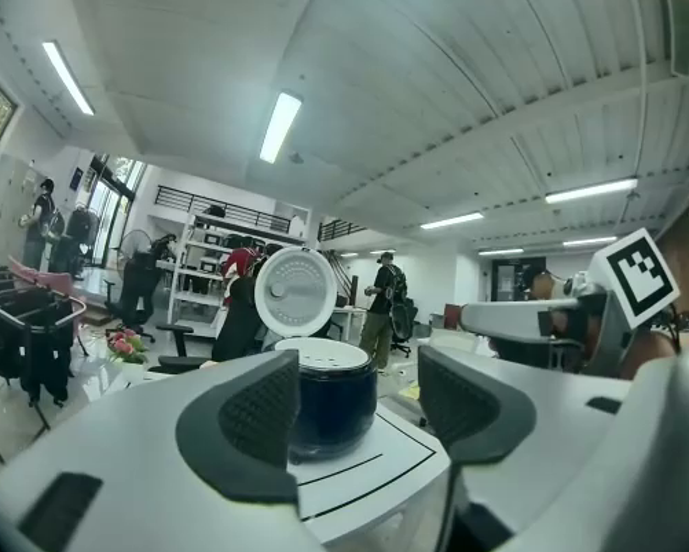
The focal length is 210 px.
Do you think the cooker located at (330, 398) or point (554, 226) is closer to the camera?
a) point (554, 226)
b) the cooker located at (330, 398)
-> b
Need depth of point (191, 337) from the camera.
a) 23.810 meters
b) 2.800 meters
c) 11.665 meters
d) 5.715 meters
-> b
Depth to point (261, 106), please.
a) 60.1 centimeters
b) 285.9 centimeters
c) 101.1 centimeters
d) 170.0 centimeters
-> d
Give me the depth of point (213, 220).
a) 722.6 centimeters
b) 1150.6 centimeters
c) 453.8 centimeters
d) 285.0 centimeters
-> d
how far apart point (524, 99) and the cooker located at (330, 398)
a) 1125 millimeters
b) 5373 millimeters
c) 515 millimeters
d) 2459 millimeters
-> d
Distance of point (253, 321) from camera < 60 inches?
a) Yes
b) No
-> a
